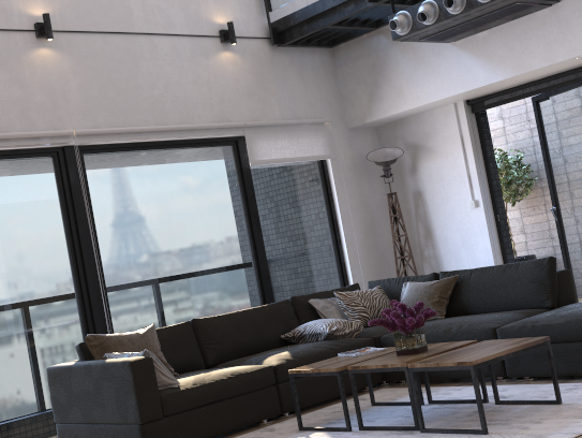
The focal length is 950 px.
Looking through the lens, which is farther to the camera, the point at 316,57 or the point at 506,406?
the point at 316,57

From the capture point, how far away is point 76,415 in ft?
18.8

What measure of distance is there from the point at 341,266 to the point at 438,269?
88 centimetres

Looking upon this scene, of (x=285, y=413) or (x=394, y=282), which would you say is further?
(x=394, y=282)

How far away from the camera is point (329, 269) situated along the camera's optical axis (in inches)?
328

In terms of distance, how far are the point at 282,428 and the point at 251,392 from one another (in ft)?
1.16

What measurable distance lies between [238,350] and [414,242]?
2649 millimetres

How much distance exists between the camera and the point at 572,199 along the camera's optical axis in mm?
8472

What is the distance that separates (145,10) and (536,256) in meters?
6.20

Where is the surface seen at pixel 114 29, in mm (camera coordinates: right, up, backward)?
(-1322, 1414, -7048)

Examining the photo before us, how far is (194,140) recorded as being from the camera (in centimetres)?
747

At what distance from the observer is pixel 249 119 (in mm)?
7841

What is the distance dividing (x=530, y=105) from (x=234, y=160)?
4.95 metres

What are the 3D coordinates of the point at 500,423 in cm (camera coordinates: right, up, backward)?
(102, -100, -472)

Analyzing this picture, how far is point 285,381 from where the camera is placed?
6.05 m

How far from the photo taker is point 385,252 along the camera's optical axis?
28.7ft

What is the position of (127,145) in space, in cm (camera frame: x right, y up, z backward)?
(-122, 55, -702)

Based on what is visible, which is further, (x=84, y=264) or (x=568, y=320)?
(x=84, y=264)

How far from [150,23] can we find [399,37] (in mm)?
1898

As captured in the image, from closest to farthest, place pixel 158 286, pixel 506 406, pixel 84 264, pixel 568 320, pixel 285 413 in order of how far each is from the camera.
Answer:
pixel 506 406 < pixel 568 320 < pixel 285 413 < pixel 84 264 < pixel 158 286

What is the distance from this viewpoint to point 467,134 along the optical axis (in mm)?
8209

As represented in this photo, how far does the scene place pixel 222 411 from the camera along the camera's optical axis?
5647 millimetres

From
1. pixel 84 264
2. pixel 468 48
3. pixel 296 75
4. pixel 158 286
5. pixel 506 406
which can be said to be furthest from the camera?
pixel 296 75
